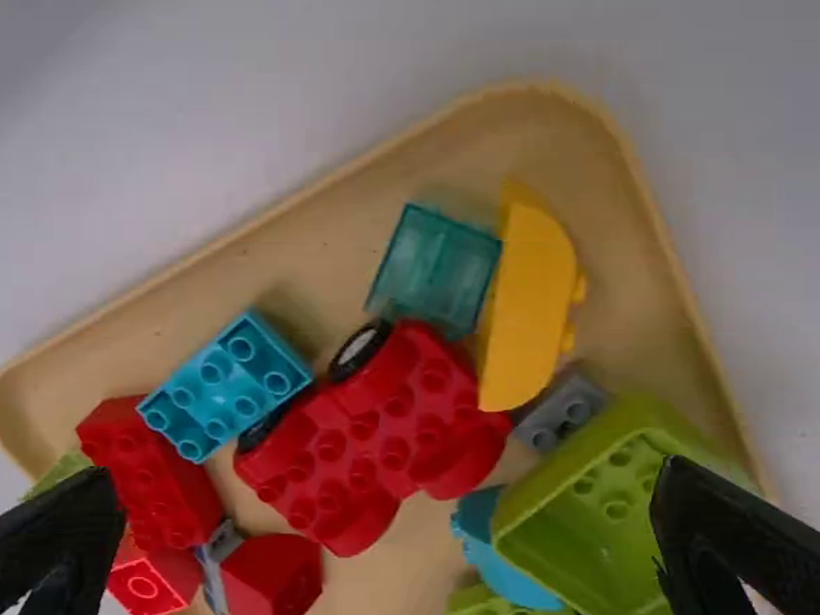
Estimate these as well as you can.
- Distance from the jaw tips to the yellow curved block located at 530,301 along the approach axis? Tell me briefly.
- The yellow curved block located at 530,301: 6.7 cm.
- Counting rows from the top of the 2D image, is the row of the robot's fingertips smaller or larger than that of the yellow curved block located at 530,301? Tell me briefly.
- The row number is larger for the robot's fingertips.
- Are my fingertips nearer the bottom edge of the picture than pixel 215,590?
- No.
